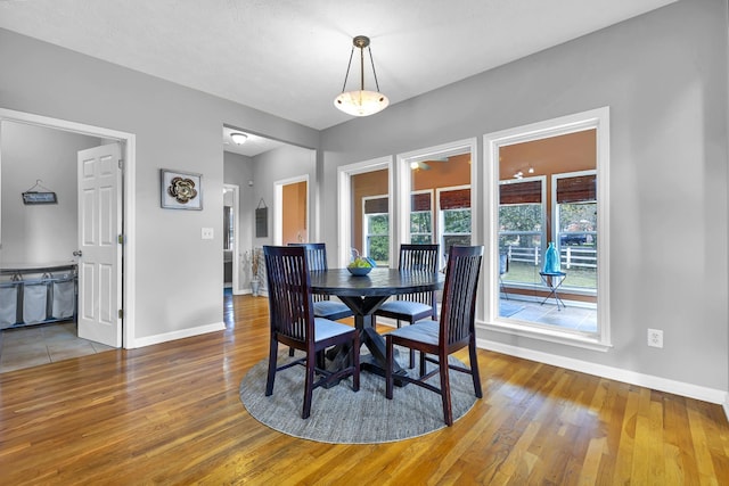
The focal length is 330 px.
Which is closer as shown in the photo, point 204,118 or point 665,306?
point 665,306

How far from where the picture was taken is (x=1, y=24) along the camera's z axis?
250 cm

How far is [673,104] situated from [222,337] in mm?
4307

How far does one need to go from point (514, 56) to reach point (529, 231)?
1576mm

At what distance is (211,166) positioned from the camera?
3.74 meters

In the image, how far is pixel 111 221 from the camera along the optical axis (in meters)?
3.22

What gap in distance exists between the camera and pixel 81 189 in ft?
11.5

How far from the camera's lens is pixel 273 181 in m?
6.04

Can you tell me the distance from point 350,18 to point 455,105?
1441mm

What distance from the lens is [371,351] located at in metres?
2.51

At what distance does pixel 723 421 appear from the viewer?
190cm

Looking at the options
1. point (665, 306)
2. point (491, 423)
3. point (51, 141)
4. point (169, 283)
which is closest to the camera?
point (491, 423)

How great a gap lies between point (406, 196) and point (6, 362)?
4.00 m

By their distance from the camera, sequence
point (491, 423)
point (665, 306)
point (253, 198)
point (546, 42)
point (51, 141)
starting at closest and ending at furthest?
point (491, 423), point (665, 306), point (546, 42), point (51, 141), point (253, 198)

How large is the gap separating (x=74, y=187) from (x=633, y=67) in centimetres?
626

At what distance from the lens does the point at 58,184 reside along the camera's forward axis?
4.38 m

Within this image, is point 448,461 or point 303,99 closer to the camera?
point 448,461

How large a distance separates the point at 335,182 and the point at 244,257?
2.82 meters

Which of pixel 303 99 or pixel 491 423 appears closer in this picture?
pixel 491 423

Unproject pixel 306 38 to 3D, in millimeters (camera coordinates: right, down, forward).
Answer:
(-462, -1648, 2672)

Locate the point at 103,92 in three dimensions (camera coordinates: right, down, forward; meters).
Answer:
(-2.36, -1.36, 3.00)

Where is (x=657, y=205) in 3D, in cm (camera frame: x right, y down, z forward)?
(205, -26, 232)

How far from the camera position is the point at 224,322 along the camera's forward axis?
165 inches
